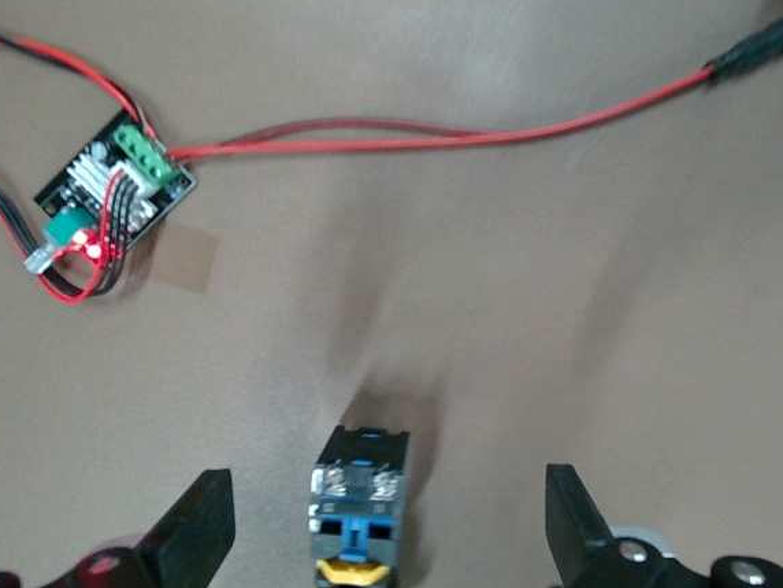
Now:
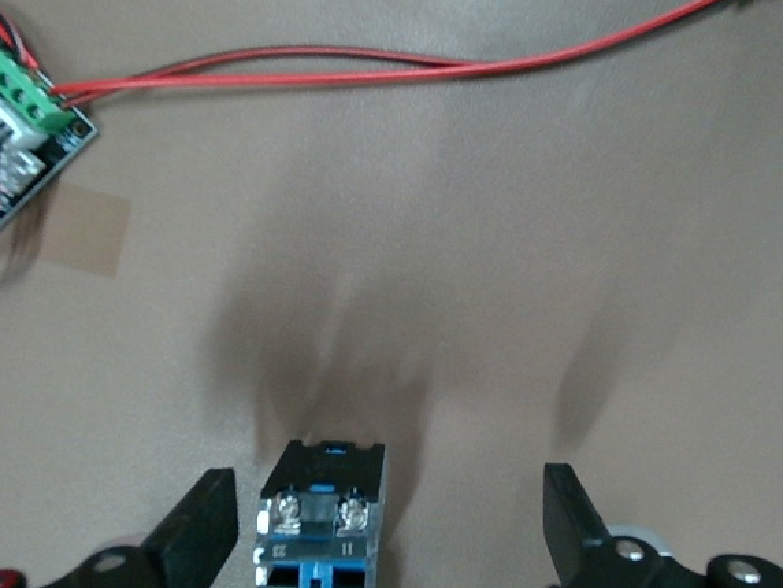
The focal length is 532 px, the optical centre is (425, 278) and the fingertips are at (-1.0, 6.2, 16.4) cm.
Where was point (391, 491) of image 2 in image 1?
[415, 467]
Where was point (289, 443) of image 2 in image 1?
[335, 427]
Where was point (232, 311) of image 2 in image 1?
[293, 323]
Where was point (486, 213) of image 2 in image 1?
[496, 250]
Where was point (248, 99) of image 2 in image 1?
[310, 160]
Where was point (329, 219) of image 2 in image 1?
[370, 253]
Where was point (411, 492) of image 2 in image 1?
[431, 469]
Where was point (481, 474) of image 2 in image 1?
[488, 458]
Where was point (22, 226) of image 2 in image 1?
[138, 254]
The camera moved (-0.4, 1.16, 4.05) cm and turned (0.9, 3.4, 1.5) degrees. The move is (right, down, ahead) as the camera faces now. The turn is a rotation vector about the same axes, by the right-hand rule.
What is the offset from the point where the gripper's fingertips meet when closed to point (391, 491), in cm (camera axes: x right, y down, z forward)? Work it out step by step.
Same point in image 1: (415, 467)
Lens distortion: small, but the shift is too small to rely on once the turn is undone
Depth: about 16.4 cm
Right of the camera = (x - centre x) * depth / focal length = (391 - 425) * 16.4 / 532 = -1.0 cm
Down from the camera = (y - centre y) * depth / focal length = (491 - 278) * 16.4 / 532 = 6.6 cm
Offset = (right, down, depth) - fingertips = (-1.0, 6.6, 16.4) - (-1.0, 6.2, 16.4) = (0.0, 0.4, 0.0) cm
Between the fingers? yes
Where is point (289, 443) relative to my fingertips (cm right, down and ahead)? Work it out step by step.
Same point in image 1: (335, 427)
Lens distortion: small
Without the rotation = (335, 427) rotated by (-0.9, -3.4, -1.5) degrees = (306, 441)
Shift in x = 306 - 289 = 17 px
Pixels from centre = 306 - 425 = -119 px
Depth = (focal length * move right - pixels from centre * move ahead) / shift = (532 * (-0.4) - (-119) * 4.05) / 17 = (-212.8 - (-481.95)) / 17 = 269.15 / 17 = 15.8 cm
Right of the camera = (x - centre x) * depth / focal length = (289 - 425) * 15.8 / 532 = -4.0 cm
Down from the camera = (y - centre y) * depth / focal length = (443 - 278) * 15.8 / 532 = 4.9 cm
Offset = (right, down, depth) - fingertips = (-4.0, 4.9, 15.8) - (-1.0, 6.2, 16.4) = (-3.0, -1.3, -0.6) cm
Between the fingers? maybe
